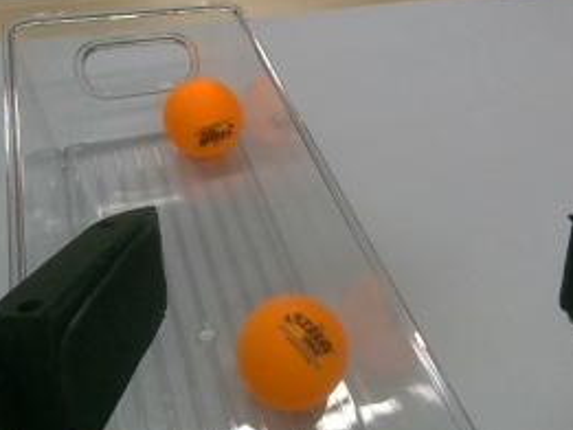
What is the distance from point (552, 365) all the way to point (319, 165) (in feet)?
0.464

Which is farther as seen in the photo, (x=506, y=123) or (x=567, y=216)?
(x=506, y=123)

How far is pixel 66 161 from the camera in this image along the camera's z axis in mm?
249

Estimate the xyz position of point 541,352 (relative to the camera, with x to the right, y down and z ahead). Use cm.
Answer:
(11.5, 6.2, 20.9)

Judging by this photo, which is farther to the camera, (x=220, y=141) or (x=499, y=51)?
(x=499, y=51)

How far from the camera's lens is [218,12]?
223 millimetres

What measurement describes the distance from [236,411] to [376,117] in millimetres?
190

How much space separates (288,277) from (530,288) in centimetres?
11.9

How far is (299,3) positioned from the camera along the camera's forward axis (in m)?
0.403

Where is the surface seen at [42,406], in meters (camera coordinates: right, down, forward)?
(-0.031, 0.025, 0.063)

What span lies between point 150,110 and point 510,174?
0.704ft

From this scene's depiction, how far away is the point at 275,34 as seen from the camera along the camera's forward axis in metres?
0.337

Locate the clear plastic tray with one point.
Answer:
(31, 156)

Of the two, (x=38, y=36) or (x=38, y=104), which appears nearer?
(x=38, y=36)

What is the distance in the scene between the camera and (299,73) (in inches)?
12.32

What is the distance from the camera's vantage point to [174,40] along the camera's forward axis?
22.8 centimetres

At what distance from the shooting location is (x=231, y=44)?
236 millimetres

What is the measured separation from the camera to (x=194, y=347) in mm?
199
